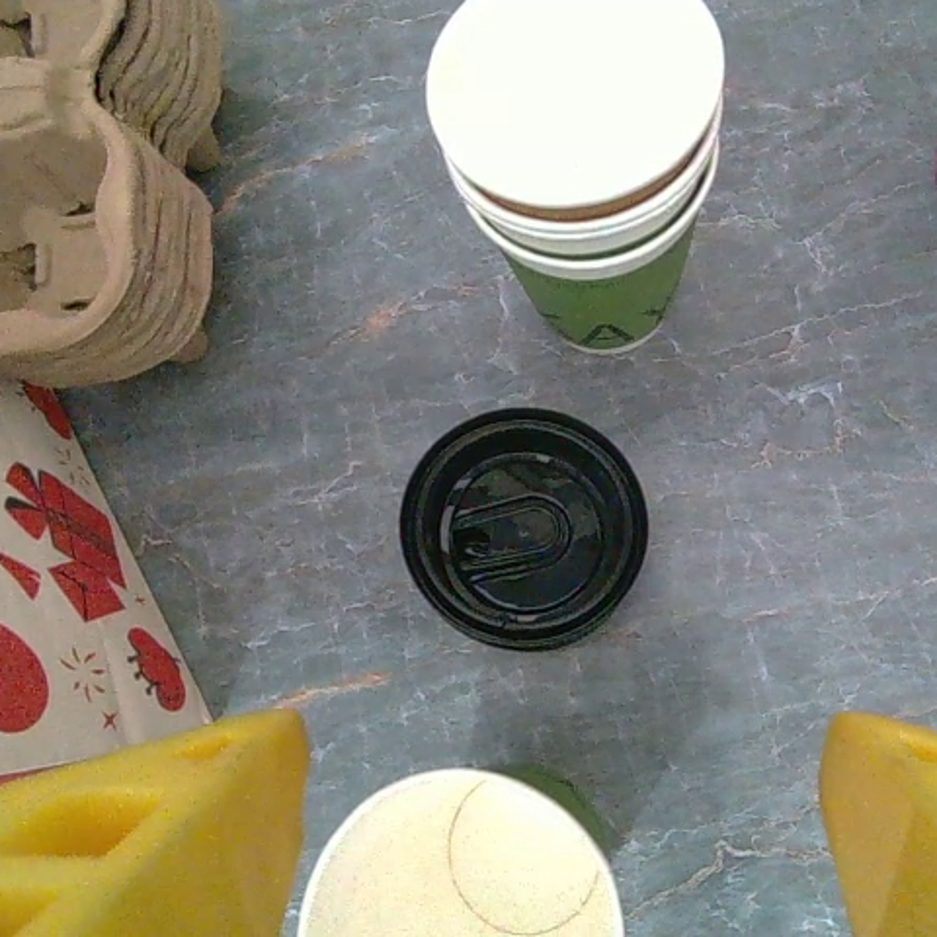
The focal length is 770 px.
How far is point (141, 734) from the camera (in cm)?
28.3
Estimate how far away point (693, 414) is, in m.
0.34
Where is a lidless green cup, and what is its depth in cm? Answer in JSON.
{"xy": [606, 303], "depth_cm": 28.3}
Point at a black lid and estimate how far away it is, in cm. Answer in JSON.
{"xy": [524, 516], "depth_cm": 30.1}
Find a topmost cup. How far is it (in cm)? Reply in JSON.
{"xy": [570, 106], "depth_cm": 22.0}
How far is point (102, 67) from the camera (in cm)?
31.0
